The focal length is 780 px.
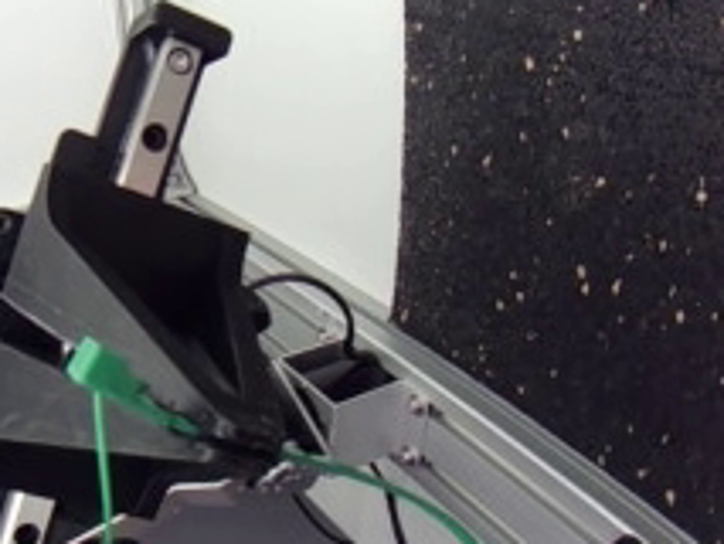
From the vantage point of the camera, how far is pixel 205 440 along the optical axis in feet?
0.319

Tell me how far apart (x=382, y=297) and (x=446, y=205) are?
117 mm

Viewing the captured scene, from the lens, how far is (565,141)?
1.246 feet

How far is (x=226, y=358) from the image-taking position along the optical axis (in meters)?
0.138

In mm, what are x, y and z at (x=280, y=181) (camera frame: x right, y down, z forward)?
(-65, -73, 627)

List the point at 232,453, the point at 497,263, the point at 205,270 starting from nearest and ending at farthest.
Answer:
the point at 232,453
the point at 205,270
the point at 497,263

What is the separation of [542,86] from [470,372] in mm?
182

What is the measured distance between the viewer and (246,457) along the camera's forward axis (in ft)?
0.322

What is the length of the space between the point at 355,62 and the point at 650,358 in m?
0.274

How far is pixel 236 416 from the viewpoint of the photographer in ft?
0.327

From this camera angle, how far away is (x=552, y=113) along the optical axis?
1.255ft

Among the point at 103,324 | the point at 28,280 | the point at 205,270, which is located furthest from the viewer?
the point at 205,270

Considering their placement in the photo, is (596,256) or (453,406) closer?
(596,256)

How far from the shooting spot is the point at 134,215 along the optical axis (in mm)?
155

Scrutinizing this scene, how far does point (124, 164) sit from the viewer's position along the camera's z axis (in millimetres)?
170

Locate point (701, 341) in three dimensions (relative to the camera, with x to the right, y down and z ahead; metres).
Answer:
(0.162, 0.027, 0.338)

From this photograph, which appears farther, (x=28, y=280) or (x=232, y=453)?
(x=28, y=280)

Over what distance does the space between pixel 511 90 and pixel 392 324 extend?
19.6cm

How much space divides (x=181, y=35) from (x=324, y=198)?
16.15 inches

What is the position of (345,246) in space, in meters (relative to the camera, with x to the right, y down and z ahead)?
(-0.012, -0.019, 0.578)

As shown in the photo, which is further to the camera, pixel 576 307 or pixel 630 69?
pixel 576 307

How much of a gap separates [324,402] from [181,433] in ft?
1.221

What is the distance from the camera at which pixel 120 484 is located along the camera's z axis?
0.518 feet
